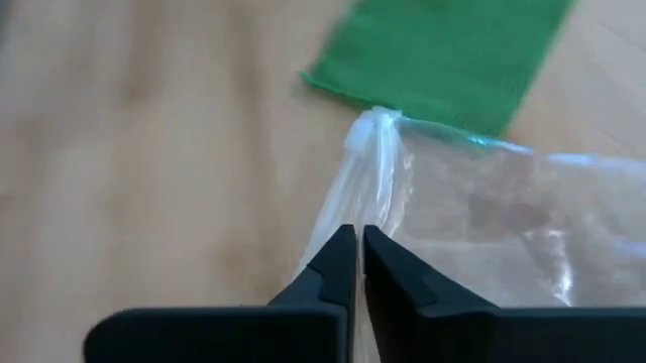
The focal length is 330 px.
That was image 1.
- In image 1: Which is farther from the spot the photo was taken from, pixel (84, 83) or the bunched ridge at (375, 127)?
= pixel (84, 83)
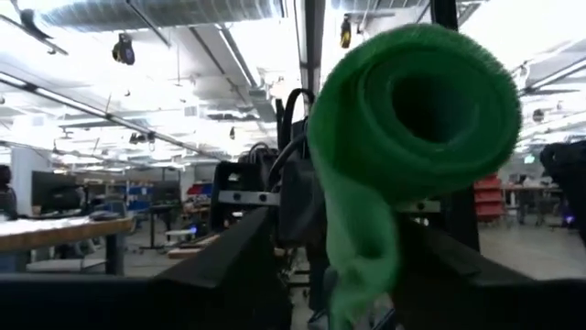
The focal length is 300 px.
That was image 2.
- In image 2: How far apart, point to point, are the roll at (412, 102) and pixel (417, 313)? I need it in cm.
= 5.4
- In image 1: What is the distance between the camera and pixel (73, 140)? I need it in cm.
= 20.8
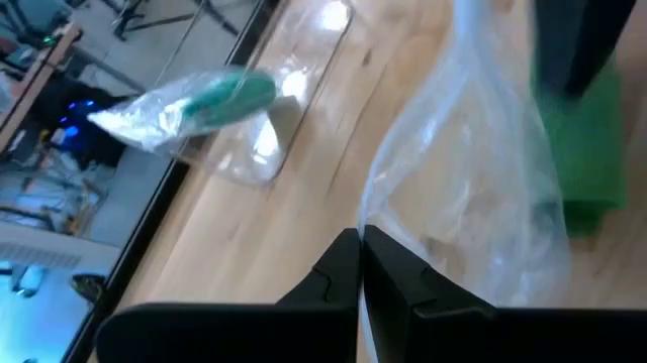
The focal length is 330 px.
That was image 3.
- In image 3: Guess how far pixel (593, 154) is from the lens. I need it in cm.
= 16.8
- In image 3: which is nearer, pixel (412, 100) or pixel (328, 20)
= pixel (412, 100)
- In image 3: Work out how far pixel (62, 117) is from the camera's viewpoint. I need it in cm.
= 259.6
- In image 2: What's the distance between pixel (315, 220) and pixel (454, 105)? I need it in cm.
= 12.6
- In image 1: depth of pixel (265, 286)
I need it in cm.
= 14.0
